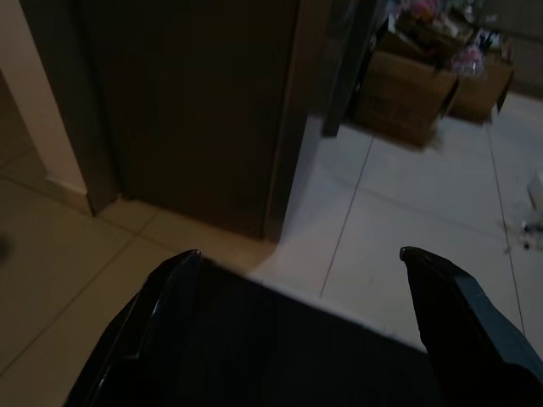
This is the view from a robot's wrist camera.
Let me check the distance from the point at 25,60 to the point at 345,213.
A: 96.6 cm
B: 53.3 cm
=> A
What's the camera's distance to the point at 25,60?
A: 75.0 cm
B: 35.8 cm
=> A
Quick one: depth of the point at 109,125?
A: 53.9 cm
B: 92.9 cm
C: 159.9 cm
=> B
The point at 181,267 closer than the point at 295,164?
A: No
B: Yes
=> B
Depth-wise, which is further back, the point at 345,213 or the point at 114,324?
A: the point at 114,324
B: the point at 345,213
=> B
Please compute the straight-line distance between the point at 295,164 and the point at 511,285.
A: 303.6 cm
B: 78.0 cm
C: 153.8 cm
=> B
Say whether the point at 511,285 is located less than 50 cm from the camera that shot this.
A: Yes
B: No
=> B
